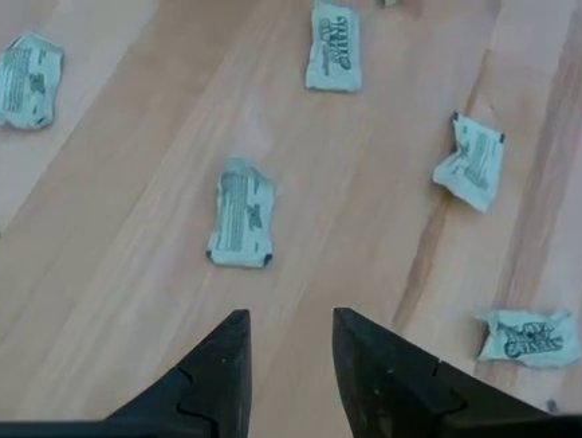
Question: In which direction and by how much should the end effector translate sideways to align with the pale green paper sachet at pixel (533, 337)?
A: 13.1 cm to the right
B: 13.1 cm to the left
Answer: A: 13.1 cm to the right

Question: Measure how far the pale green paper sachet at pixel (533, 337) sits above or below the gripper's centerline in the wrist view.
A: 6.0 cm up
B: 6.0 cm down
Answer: B: 6.0 cm down

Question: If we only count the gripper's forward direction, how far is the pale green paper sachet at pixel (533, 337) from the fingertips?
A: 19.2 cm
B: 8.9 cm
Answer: B: 8.9 cm

